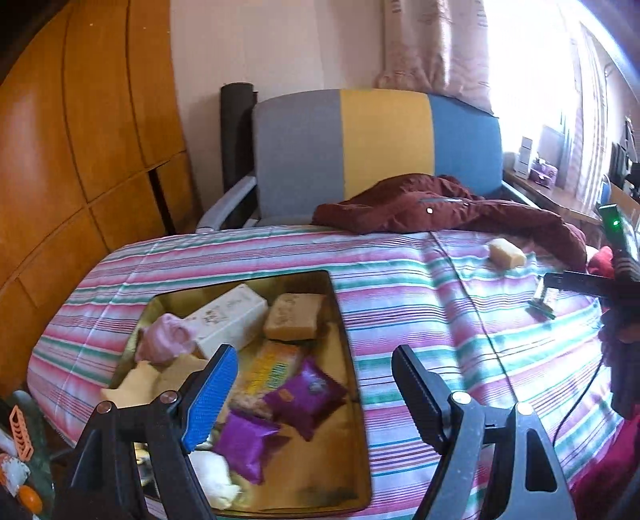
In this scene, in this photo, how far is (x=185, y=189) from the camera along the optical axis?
1167 millimetres

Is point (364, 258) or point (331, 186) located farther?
point (331, 186)

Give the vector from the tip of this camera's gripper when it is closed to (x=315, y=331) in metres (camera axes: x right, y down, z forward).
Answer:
(0.001, 0.021, 0.127)

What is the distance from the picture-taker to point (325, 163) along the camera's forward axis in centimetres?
90.7

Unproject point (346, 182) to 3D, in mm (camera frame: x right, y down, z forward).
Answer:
(130, -389, 932)

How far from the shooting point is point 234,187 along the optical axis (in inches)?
34.46

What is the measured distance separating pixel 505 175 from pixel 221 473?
5.182 ft

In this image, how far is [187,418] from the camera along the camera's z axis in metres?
0.063

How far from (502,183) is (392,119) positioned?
596mm

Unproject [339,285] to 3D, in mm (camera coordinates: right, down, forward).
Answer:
(37, 10, 364)

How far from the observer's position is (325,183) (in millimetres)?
945

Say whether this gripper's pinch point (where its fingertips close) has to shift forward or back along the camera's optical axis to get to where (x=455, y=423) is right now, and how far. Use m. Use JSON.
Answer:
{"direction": "back", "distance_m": 0.073}

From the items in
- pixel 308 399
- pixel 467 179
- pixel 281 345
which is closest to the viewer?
pixel 308 399

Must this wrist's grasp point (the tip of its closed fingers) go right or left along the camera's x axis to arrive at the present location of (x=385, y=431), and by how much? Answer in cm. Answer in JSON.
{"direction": "right", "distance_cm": 6.8}

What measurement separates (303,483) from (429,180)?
65.8 centimetres

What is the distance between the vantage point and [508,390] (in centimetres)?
19.3

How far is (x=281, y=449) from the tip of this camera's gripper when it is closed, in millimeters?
144

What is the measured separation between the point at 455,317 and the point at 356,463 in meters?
0.229

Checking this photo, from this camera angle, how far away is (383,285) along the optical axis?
35.3cm

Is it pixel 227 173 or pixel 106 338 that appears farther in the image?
pixel 227 173

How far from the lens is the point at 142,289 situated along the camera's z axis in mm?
409

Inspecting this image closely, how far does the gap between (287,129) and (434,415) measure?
3.432 ft

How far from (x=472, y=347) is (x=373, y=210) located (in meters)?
0.289

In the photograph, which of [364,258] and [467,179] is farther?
[467,179]

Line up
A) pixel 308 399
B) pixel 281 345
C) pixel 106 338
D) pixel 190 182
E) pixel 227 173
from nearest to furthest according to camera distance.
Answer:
pixel 308 399
pixel 281 345
pixel 106 338
pixel 227 173
pixel 190 182

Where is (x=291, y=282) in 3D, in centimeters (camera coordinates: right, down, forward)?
(-2.9, 0.5, 31.8)

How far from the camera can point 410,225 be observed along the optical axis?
444mm
